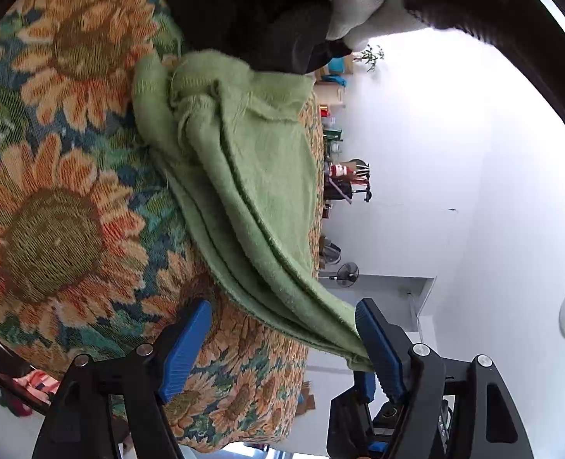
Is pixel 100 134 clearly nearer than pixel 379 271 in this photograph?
Yes

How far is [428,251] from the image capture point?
116.30 inches

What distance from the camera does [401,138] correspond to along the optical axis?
2.260m

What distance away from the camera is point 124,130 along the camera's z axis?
0.075 m

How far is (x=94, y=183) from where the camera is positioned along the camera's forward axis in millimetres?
63

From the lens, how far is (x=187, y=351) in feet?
0.257

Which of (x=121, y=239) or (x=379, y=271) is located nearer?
(x=121, y=239)

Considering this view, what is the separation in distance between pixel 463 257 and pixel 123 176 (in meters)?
3.962

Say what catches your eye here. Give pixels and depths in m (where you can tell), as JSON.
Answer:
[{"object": "light green knitted garment", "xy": [247, 189]}, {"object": "fan", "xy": [346, 275], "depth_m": 3.307}, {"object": "sunflower bedspread", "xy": [61, 189]}]

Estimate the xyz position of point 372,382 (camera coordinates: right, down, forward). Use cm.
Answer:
(8.0, 13.3, 16.9)

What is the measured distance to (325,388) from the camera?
3067mm

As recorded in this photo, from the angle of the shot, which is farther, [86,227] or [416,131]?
[416,131]

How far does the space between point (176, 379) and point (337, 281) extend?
345.0 cm

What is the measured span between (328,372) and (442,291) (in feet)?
7.606

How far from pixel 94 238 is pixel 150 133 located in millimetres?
47

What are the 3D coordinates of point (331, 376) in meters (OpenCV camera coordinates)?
(0.777, 2.283, 3.202)

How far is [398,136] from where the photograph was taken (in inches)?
88.69

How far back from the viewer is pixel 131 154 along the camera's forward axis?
0.260 ft
